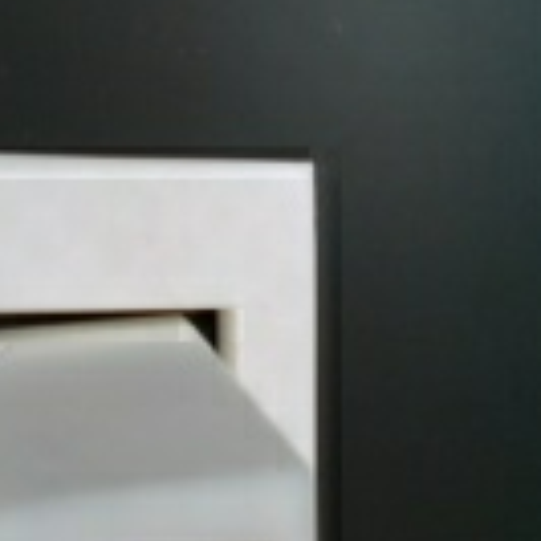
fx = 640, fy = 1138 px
Prompt: Can you tell me whether pixel (79, 6) or pixel (486, 494) is closer to the camera?
Response: pixel (79, 6)

Prompt: Which one is less deep in the scene, pixel (42, 87) or pixel (522, 42)?
Response: pixel (42, 87)

Prompt: Distance of pixel (368, 323) from the lens?
Response: 192 mm

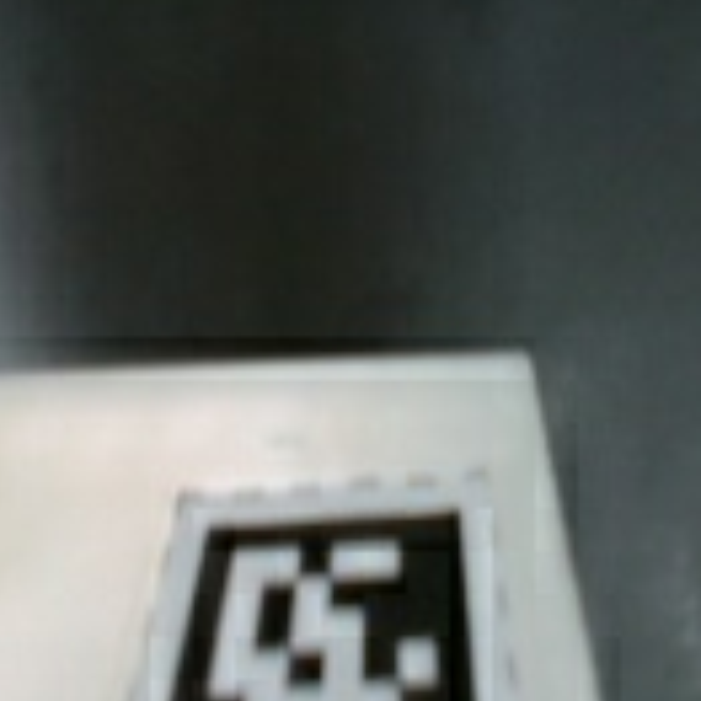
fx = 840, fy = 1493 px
Prompt: Distance of pixel (473, 29) from the lens?
Response: 127 mm

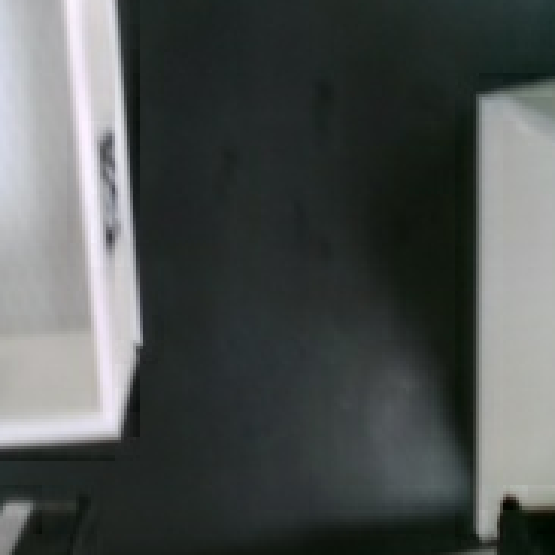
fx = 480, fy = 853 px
Prompt: Distance of pixel (153, 553) from the lens?
Response: 220 mm

